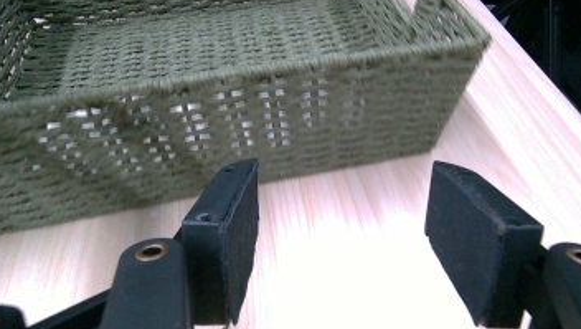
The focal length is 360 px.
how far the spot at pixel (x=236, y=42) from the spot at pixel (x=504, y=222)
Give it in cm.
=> 38.1 cm.
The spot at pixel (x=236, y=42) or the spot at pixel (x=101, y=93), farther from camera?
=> The spot at pixel (x=236, y=42).
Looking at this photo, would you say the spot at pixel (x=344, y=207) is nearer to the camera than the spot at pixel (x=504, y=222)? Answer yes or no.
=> No.
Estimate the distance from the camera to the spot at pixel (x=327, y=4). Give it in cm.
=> 44.4 cm.
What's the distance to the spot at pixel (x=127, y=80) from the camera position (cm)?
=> 37.2 cm.
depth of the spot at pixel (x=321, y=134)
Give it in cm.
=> 25.8 cm.
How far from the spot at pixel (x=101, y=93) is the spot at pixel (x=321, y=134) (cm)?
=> 13.9 cm.
